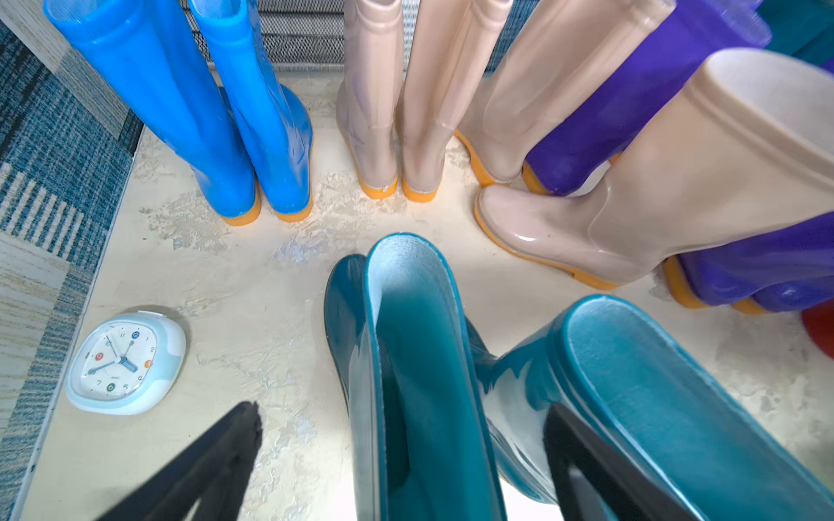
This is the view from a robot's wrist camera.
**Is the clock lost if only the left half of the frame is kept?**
No

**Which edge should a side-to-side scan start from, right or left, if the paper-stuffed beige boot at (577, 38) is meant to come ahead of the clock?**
Right

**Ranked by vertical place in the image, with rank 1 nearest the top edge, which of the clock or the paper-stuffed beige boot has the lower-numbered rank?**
The paper-stuffed beige boot

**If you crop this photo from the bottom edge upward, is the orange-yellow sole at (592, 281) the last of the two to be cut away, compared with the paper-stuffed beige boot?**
No

